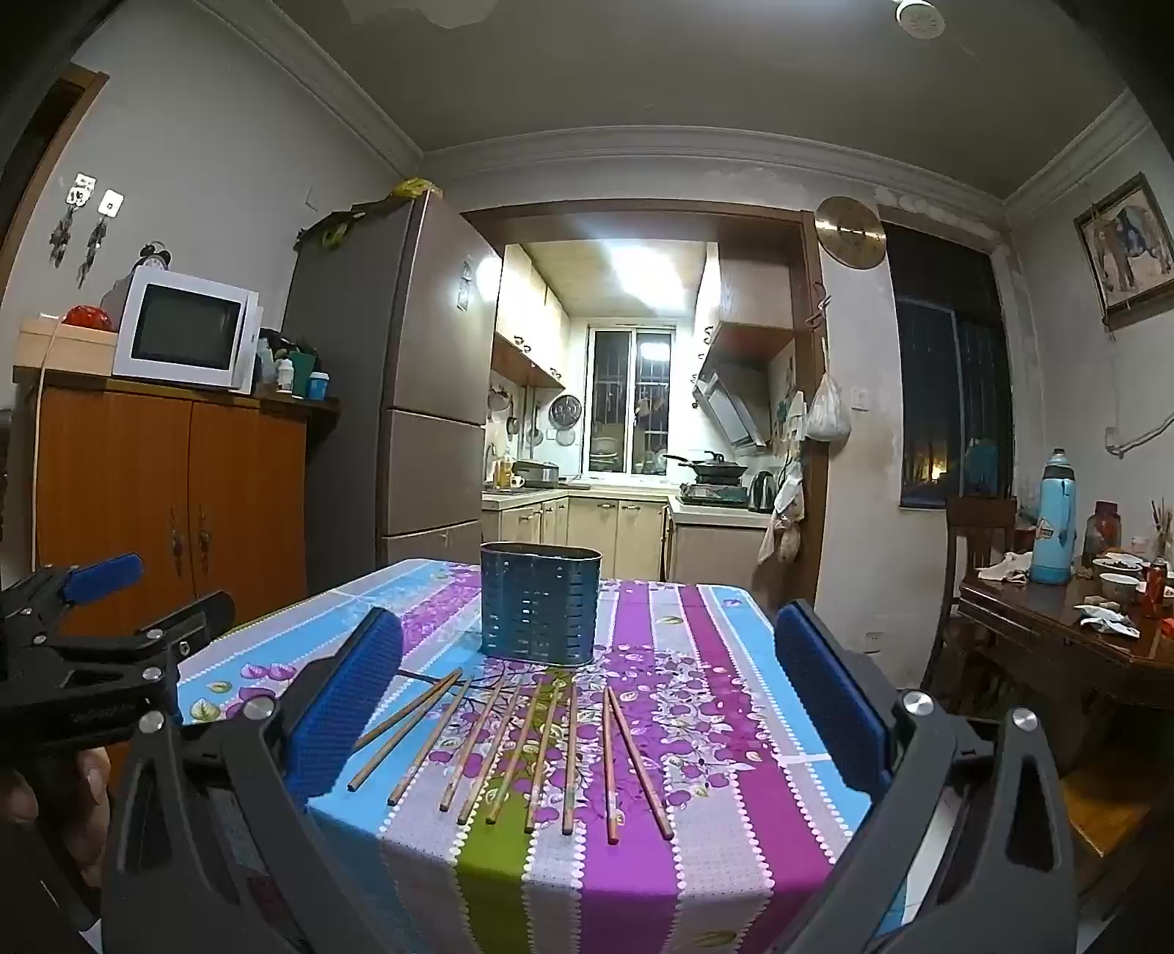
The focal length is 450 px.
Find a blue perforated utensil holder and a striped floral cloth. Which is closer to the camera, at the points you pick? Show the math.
Blue perforated utensil holder: at (540, 594), depth ≈ 51.7 cm
Striped floral cloth: at (764, 813), depth ≈ 25.2 cm
Depths: 25.2 < 51.7
Closer: striped floral cloth
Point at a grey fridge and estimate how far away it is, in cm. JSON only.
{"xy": [393, 306], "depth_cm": 111.1}
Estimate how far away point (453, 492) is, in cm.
143.6
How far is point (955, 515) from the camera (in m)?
1.439
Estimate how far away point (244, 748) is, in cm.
5.3
